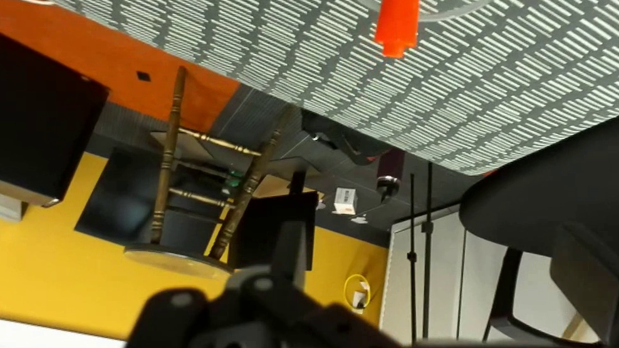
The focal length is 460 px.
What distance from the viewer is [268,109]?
1.654 m

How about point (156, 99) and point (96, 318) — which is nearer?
point (156, 99)

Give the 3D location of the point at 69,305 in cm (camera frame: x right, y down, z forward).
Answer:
(-103.9, 57.2, 206.1)

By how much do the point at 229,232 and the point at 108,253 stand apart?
0.820 metres

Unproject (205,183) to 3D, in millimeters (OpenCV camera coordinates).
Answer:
(-449, 41, 2039)

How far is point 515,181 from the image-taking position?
717 mm

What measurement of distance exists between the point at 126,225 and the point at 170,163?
641 millimetres

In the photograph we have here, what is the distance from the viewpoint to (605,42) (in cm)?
29.9

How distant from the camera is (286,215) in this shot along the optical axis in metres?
1.937

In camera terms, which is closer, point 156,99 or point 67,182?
point 67,182

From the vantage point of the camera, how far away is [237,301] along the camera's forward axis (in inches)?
4.49

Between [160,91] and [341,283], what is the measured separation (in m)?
1.442

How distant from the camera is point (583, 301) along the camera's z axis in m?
0.132

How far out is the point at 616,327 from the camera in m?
0.088

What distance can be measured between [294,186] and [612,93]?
1.730 meters

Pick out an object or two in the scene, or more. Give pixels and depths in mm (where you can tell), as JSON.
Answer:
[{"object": "marker", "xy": [401, 14]}, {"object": "table", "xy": [237, 23], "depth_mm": 373}]

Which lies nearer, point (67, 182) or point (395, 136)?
point (395, 136)

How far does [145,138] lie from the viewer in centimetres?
220.8
